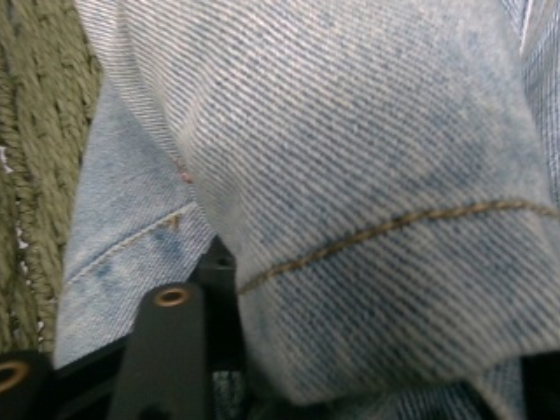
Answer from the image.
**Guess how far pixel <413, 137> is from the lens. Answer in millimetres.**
Somewhere near 59 mm.

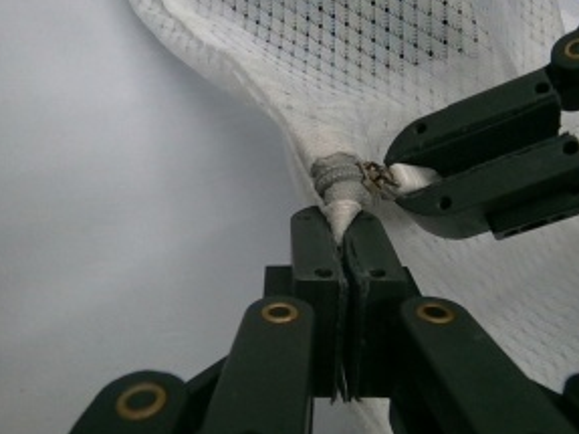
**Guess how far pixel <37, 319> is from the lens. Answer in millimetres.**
Somewhere near 123 mm.

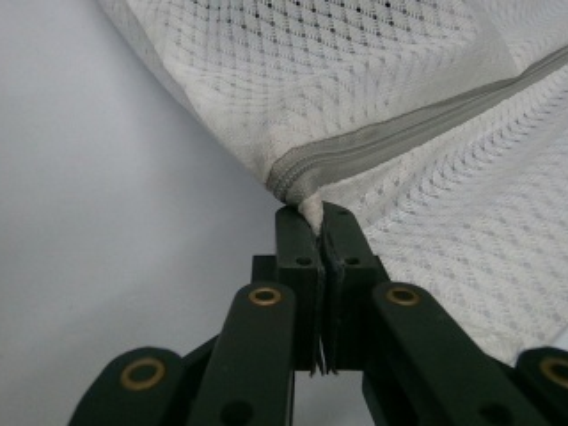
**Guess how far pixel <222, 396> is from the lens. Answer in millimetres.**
Somewhere near 50 mm.

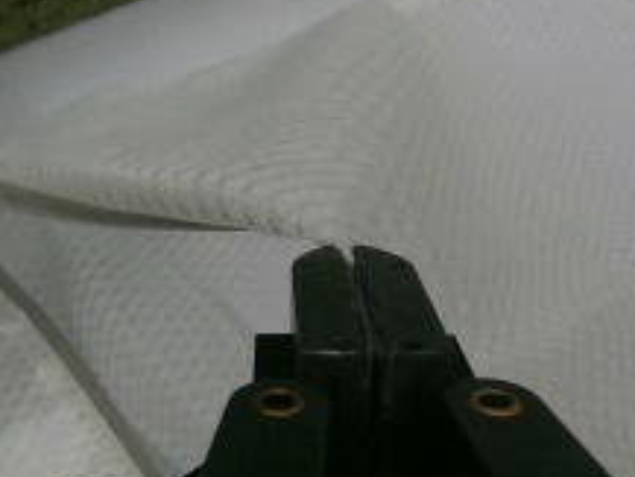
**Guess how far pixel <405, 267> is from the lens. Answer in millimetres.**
Somewhere near 107 mm.

